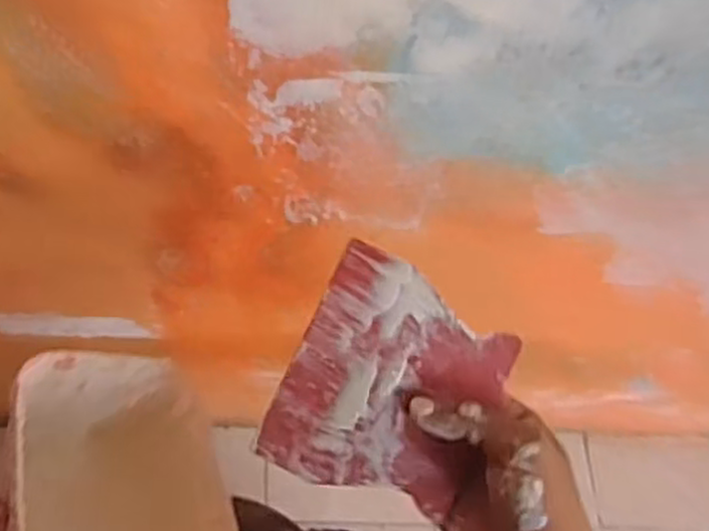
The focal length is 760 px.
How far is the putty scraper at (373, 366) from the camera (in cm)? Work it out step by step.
Edge pixels: (407, 263), (305, 482)
Physical span ~ 12.8 cm
Span in the image = sqrt((407 - 305)**2 + (482 - 263)**2) = 242 px
Distance from the camera = focal length * physical span / span in the image = 760 * 12.8 / 242 = 40.2 cm
